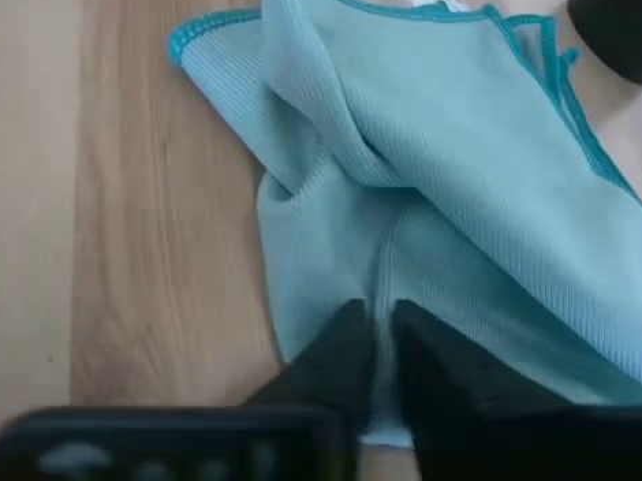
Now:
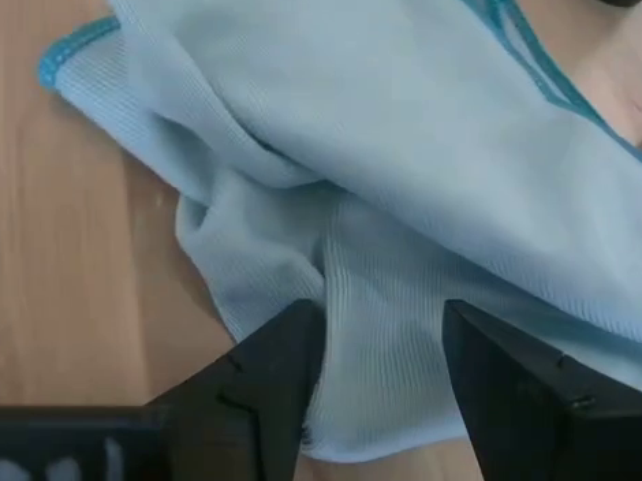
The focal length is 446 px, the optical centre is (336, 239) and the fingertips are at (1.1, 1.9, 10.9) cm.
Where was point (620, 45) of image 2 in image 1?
[639, 118]
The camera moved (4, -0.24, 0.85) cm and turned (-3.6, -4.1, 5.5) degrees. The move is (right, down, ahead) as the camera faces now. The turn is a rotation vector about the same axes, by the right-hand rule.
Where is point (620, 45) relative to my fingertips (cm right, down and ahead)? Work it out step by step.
Same point in image 1: (639, 118)
Lens distortion: small
Corrected for the turn = (639, 118) rotated by (3.6, 4.1, -5.5) degrees = (680, 47)
Disparity in x = 680 - 620 = 60 px
Pixels from centre = 680 - 336 = 344 px
Depth = (focal length * move right - pixels from centre * move ahead) / disparity = (446 * 4 - 344 * 0.85) / 60 = (1784 - 292.4) / 60 = 1491.6 / 60 = 24.9 cm
Right of the camera ≈ 16.2 cm
Down from the camera ≈ -10.9 cm
Offset = (right, down, depth) - fingertips = (16.2, -10.9, 24.9) - (1.1, 1.9, 10.9) = (15.1, -12.8, 14.0) cm
Is that point where the fingertips would close? no
